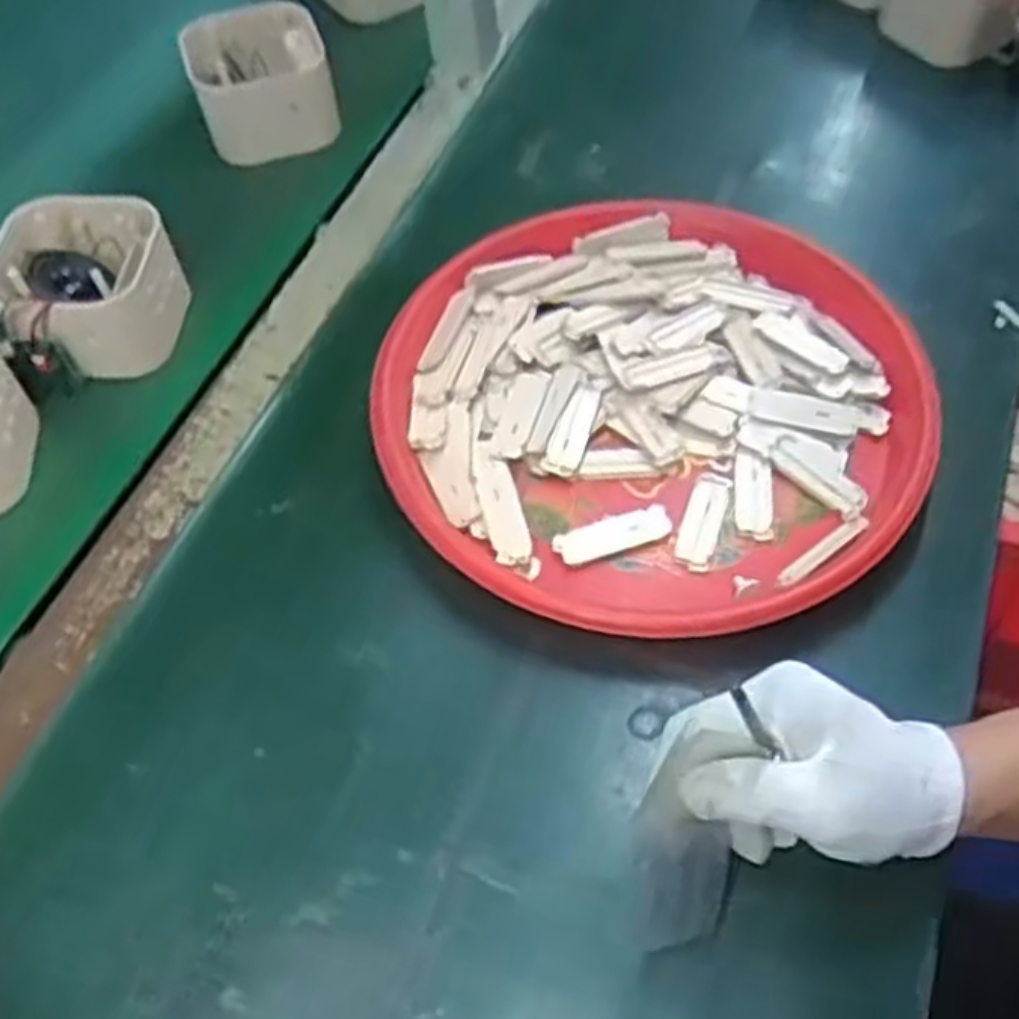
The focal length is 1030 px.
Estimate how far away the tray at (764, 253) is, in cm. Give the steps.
Opposite edges: (370, 418), (942, 418)
Physical span ≈ 30.7 cm
Span in the image = 942 − 370 = 572 px
Distance from the camera = focal length × physical span ÷ span in the image = 1030 × 30.7 ÷ 572 = 55.3 cm
